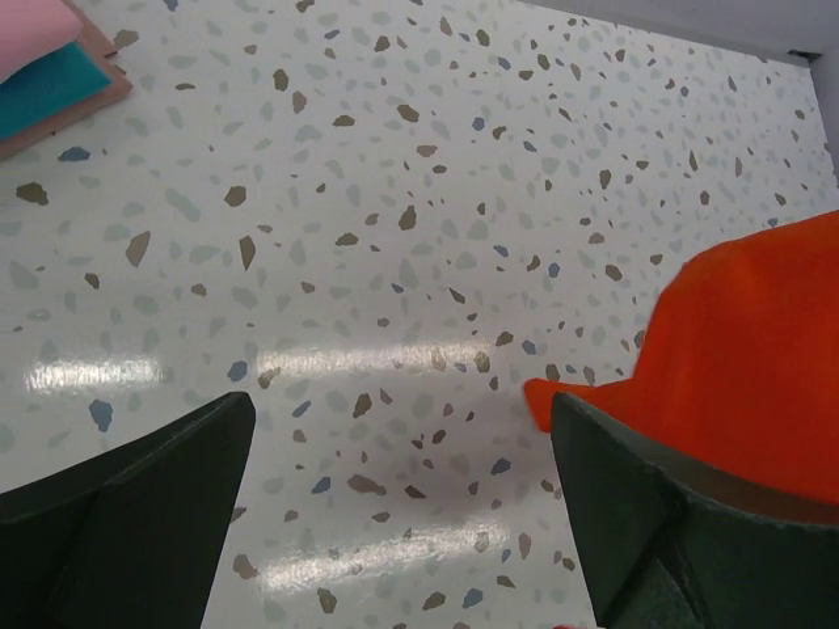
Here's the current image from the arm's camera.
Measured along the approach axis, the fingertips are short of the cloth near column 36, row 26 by 0.216 m.
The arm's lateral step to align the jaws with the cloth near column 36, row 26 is 0.199 m to the left.
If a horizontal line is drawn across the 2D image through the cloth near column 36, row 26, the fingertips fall below it.
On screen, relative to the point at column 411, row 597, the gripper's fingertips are higher.
